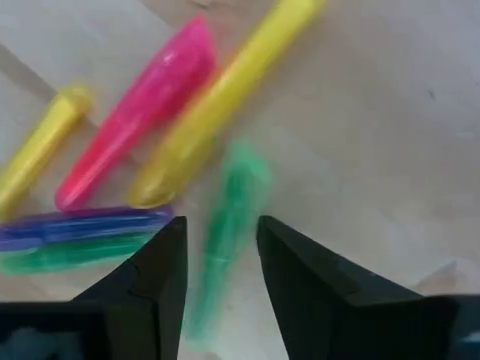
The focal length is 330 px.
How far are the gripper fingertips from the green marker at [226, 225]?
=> ~0.003 m
